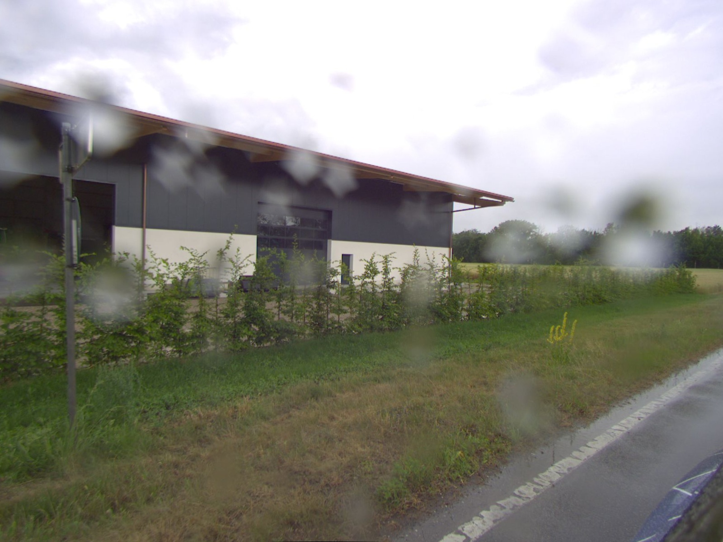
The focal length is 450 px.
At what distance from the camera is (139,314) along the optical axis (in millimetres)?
6568

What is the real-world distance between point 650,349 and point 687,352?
2.44 ft

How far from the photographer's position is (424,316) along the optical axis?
38.2 ft

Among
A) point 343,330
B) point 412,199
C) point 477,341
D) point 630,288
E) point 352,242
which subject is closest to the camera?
point 343,330

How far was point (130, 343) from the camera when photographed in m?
6.45

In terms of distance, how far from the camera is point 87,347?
19.8ft

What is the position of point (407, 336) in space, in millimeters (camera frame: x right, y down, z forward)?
(1001, 1393, 10096)

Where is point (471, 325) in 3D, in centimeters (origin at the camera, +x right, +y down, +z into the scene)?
(278, 134, 1169)

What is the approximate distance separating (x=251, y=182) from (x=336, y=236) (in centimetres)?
741

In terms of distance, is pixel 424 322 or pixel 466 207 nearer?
pixel 424 322

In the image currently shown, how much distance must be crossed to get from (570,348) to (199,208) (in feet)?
66.9

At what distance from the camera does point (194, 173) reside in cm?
2356

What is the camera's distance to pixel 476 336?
11050 millimetres

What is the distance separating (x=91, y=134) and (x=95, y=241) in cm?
3514

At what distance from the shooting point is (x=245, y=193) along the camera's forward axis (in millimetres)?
25866

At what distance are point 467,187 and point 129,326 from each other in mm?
29529

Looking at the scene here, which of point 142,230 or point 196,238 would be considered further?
point 196,238

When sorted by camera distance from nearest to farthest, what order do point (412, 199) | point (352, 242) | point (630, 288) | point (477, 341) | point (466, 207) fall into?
point (477, 341)
point (630, 288)
point (352, 242)
point (412, 199)
point (466, 207)

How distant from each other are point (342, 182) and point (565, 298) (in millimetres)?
17719

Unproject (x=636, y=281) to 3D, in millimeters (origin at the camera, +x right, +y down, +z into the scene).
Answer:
(13694, 503, 23559)

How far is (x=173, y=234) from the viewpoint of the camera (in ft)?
75.1

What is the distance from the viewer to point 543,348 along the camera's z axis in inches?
360

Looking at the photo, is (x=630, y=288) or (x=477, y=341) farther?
(x=630, y=288)
